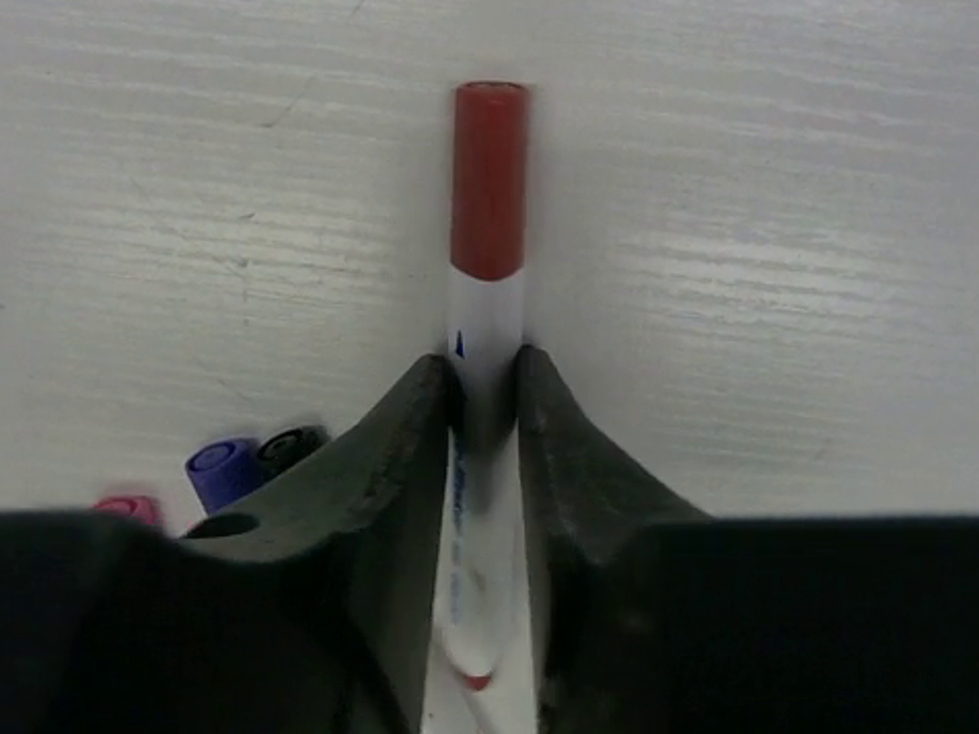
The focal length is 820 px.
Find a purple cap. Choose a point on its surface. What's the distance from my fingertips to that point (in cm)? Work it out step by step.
Where the fingertips would meet: at (483, 372), depth ≈ 14.9 cm
Purple cap: at (223, 471), depth ≈ 15.0 cm
Ahead = object depth - fingertip depth = 15.0 - 14.9 = 0.1 cm
Right of the fingertips ≈ -4.8 cm
Down from the fingertips ≈ 1.9 cm
Distance = √(ahead² + right² + down²) = √(0.1² + (-4.8)² + 1.9²) = 5.2 cm
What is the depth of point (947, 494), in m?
0.16
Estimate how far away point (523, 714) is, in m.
0.18
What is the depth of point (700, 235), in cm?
13.9
